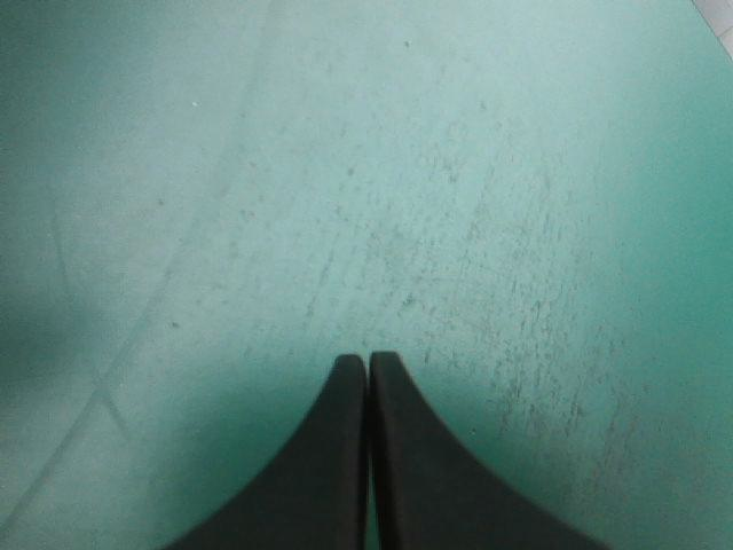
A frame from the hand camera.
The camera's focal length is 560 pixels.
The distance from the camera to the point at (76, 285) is 21.4cm.
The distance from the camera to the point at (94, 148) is 22.0cm.
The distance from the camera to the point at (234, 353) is 25.0cm.
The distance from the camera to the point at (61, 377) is 21.0cm.
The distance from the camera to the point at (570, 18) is 41.2cm.
